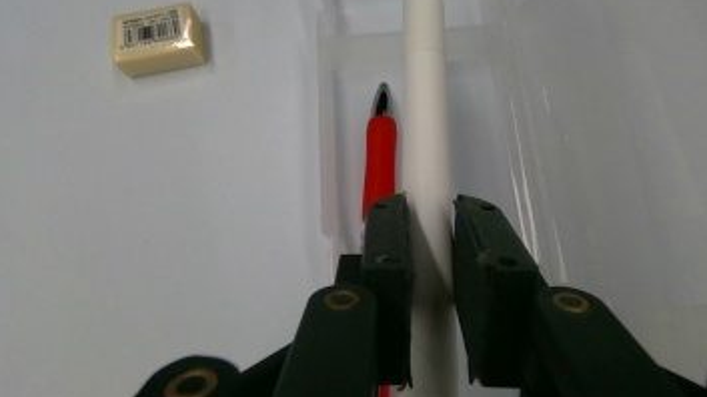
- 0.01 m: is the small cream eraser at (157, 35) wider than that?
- Yes.
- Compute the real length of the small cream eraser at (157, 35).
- I'd say 0.034 m.
